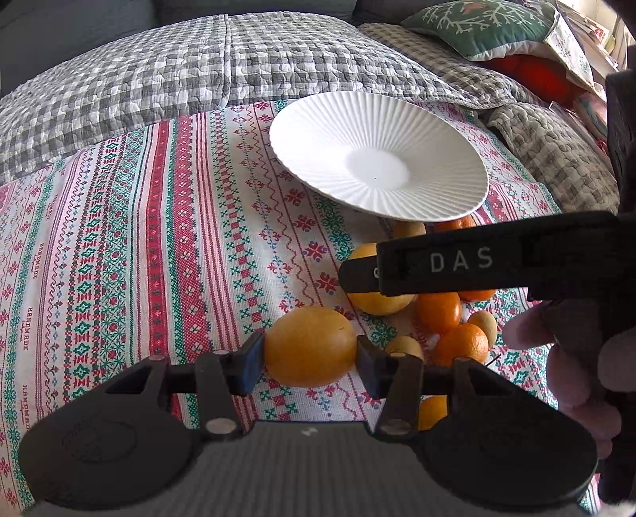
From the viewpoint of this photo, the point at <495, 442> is 4.7 cm away.
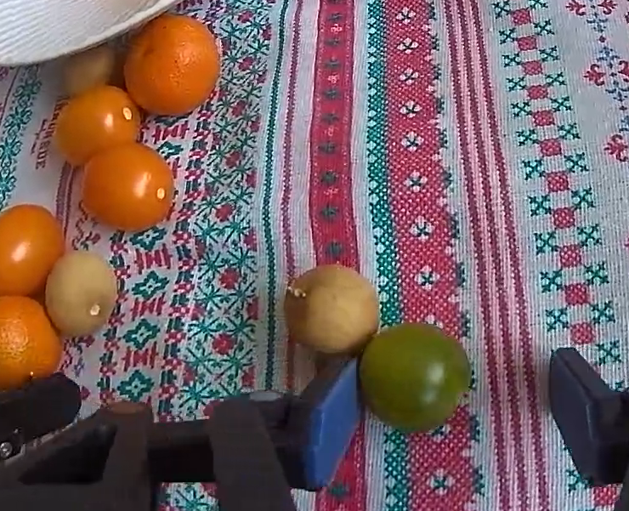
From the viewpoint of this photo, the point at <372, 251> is 18.9 cm away.
